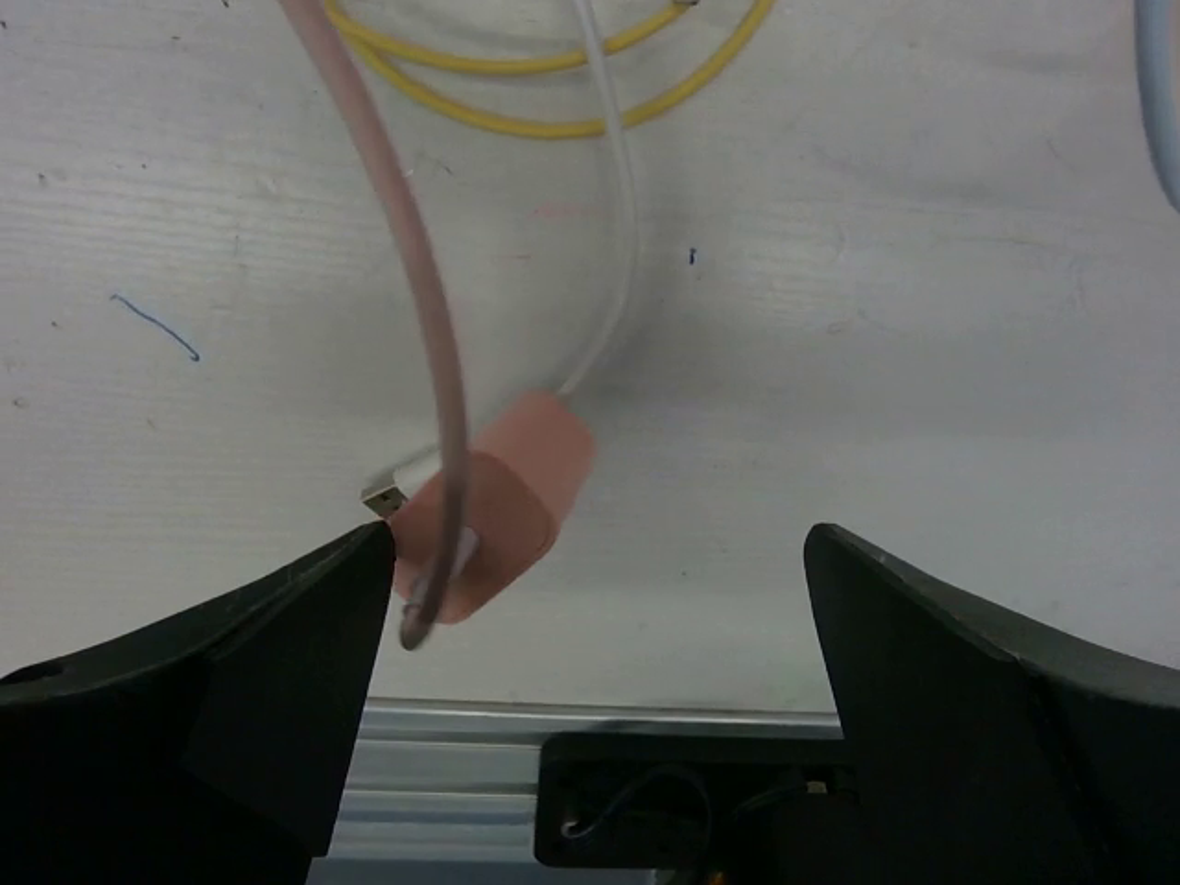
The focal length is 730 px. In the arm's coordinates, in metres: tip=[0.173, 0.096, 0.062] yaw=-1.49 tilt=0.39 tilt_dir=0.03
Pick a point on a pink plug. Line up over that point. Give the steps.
Pink plug: pixel (535, 456)
Spot straight below the gripper: (596, 434)
Offset right in the picture ~ -0.014 m
Offset up in the picture ~ 0.011 m (measured parallel to the ground, though from here the point appears below the landing spot)
Picture right, in the arm's axes = (cos(yaw), sin(yaw)) = (cos(-1.49), sin(-1.49)) = (0.081, -0.997)
Picture up, in the arm's axes = (-sin(yaw), cos(yaw)) = (0.997, 0.081)
Move = offset right * picture right + offset up * picture up = -0.014 * (0.081, -0.997) + 0.011 * (0.997, 0.081) = (0.010, 0.015) m
New position = tip + move = (0.173, 0.096) + (0.010, 0.015) = (0.183, 0.111) m
Distance to move = sqrt(0.010**2 + 0.015**2) = 0.018 m
Already lined up (within 0.02 m)? 0.018 < 0.02, so yes
